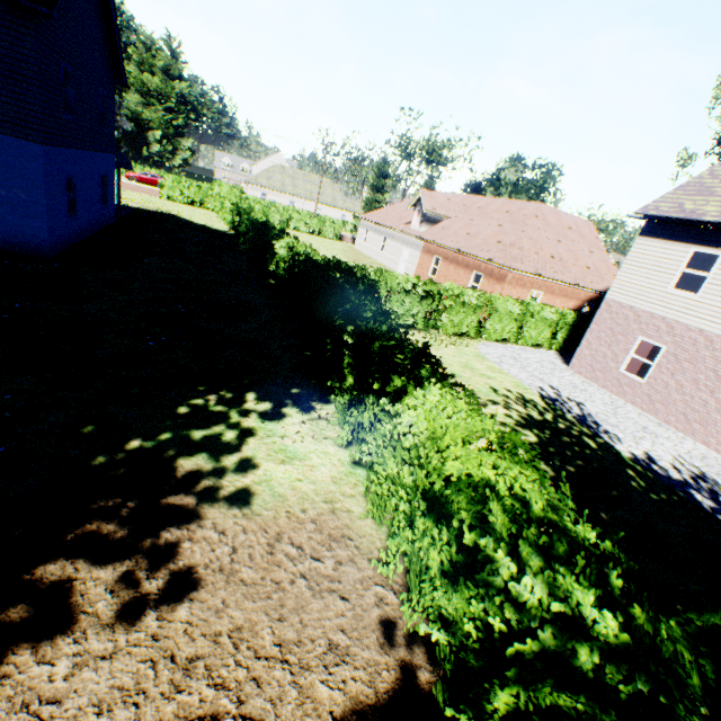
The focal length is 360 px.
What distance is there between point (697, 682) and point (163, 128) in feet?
308

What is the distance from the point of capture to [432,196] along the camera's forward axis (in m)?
29.8

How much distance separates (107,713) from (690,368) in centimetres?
1721

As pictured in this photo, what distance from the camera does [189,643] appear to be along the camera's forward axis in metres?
3.54

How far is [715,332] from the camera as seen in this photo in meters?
12.3

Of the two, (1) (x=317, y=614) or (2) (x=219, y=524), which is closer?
(1) (x=317, y=614)

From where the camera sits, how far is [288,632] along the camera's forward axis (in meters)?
3.85

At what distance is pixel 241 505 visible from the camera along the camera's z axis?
5.18 metres

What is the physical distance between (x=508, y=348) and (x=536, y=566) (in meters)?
16.0

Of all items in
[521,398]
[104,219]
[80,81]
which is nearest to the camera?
[521,398]

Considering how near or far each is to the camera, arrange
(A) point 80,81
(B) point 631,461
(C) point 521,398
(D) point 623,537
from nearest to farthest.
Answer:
(D) point 623,537
(B) point 631,461
(C) point 521,398
(A) point 80,81

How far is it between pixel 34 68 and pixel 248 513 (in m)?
14.1

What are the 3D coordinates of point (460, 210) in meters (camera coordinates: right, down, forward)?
(8.44, -12.72, 30.50)

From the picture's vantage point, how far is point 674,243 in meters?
13.6

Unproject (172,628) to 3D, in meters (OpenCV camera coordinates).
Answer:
(-1.88, 2.69, 3.62)

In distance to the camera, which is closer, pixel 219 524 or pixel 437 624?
pixel 437 624

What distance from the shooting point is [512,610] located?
264 cm

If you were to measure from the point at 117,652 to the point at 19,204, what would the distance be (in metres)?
14.2

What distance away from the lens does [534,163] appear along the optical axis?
3609 cm

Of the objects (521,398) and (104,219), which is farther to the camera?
(104,219)

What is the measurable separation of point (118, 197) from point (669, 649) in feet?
101

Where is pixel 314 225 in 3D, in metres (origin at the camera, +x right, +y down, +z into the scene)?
(-5.39, -15.91, 42.59)

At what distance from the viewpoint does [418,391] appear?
4.76 metres
